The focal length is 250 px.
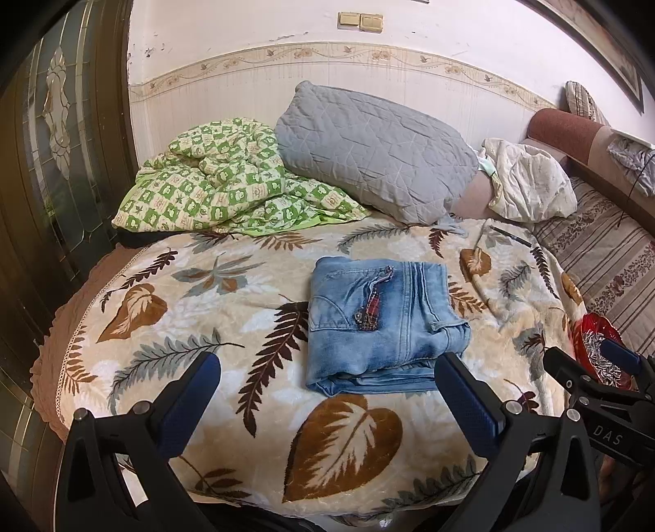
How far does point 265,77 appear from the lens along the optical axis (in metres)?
0.73

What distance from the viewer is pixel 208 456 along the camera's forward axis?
0.678 feet

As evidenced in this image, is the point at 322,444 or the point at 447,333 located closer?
the point at 322,444

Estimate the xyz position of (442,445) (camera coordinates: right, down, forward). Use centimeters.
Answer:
(13.6, 19.2, 22.5)

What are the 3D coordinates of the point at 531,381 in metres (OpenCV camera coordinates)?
(0.319, 0.156, 0.269)

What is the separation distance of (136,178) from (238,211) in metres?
0.47

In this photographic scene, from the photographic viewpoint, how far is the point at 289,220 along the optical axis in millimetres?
592

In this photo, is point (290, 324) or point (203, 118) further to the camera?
point (203, 118)

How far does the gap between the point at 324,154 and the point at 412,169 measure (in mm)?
234

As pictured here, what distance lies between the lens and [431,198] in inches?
22.61

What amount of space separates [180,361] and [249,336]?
0.354 feet

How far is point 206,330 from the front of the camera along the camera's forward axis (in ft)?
1.10

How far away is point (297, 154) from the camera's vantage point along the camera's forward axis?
2.056 feet

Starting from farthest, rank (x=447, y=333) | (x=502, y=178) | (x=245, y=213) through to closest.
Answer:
(x=502, y=178), (x=245, y=213), (x=447, y=333)

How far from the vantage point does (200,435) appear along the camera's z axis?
0.733ft

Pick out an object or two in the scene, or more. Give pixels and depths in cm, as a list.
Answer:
- leaf-print blanket (197, 295): 39.8 cm

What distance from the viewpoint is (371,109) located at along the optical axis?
609 mm

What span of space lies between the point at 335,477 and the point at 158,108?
4.620ft
